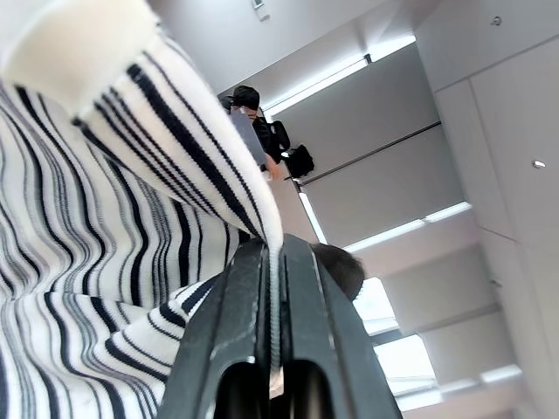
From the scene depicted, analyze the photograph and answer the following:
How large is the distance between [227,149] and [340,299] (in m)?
0.049

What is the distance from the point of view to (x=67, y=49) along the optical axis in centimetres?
7.0

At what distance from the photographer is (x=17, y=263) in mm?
134

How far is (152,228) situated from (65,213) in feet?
0.141

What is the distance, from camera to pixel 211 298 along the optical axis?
66mm

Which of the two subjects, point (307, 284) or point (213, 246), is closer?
point (307, 284)

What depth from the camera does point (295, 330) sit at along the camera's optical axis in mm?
58

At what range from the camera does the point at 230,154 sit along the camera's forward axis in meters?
0.072

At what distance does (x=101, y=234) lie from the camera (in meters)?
0.126

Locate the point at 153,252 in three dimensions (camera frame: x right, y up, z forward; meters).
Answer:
(-0.059, -0.013, 0.124)

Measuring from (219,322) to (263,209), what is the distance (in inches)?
1.29

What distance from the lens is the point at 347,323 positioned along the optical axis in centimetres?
6.0

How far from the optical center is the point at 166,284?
0.124m

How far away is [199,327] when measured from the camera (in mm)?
61

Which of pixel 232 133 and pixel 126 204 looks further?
pixel 126 204

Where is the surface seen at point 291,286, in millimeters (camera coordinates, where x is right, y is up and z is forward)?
(3, -16, 67)

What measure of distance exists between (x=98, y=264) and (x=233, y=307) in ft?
0.332

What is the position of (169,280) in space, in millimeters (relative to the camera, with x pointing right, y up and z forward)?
(-51, -26, 124)

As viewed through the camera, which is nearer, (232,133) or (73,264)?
(232,133)

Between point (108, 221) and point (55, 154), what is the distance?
0.113 ft
